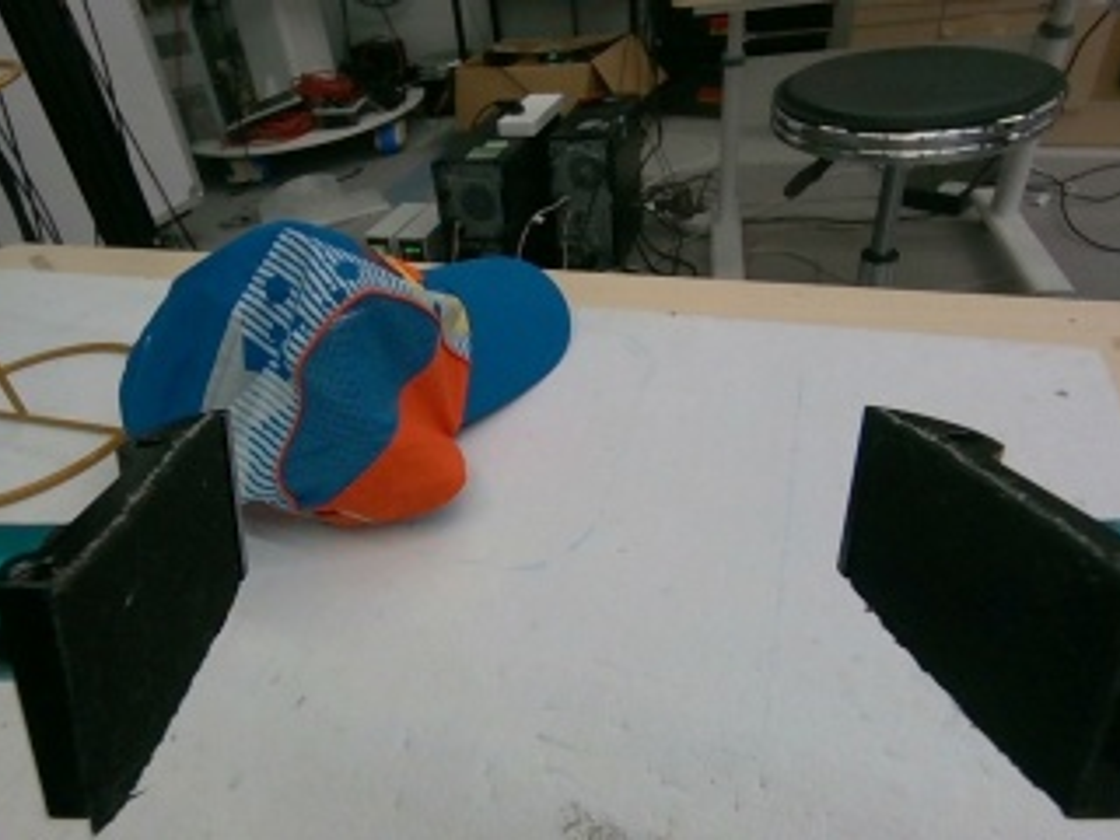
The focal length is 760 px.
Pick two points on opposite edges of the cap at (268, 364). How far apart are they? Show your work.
Actual size ≈ 17.3 cm
Endpoints: (138, 342), (504, 404)
Size in the image = √((504 − 138)² + (404 − 342)²) = 371 px
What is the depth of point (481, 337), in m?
0.418
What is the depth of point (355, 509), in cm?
31.1
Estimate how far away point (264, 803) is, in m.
0.237
